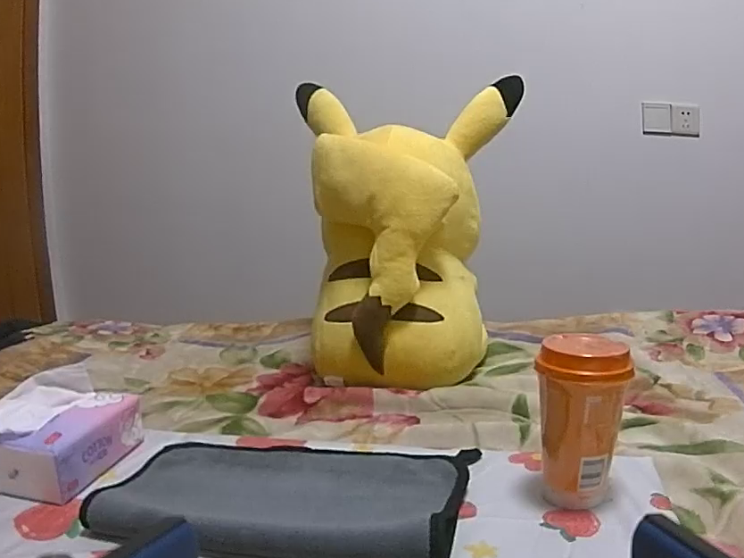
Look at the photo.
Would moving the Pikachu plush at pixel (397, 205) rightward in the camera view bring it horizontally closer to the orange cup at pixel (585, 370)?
yes
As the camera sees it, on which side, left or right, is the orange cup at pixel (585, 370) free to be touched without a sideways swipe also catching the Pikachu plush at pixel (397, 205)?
right
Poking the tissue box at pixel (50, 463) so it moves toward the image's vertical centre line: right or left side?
left
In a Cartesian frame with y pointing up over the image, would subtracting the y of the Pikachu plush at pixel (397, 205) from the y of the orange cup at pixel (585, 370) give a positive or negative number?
negative
